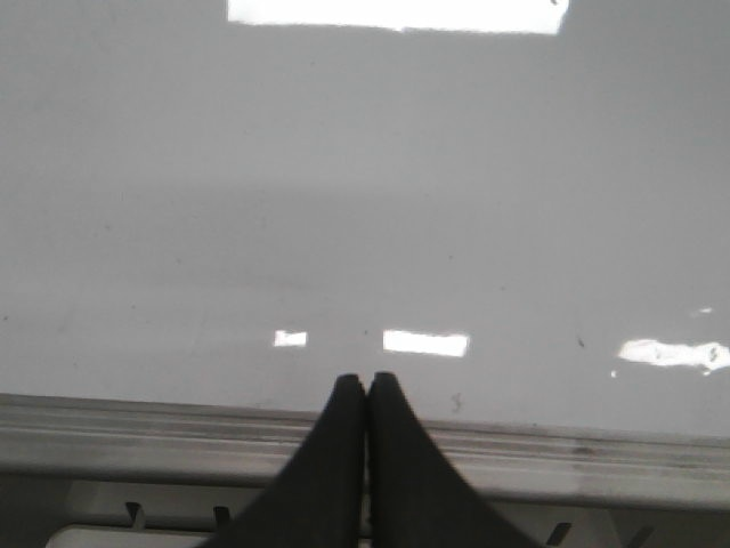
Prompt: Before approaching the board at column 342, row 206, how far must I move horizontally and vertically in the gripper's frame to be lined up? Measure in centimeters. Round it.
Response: left 1 centimeter / up 3 centimeters

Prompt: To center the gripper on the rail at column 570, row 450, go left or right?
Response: right

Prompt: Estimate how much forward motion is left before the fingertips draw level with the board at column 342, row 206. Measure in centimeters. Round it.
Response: 6 centimeters

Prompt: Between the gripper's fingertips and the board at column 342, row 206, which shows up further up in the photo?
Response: the board at column 342, row 206

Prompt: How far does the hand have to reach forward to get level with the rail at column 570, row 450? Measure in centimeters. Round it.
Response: 3 centimeters

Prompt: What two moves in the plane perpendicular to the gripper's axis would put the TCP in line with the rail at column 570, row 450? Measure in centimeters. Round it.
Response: right 6 centimeters and down 4 centimeters

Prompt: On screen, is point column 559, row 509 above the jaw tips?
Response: no

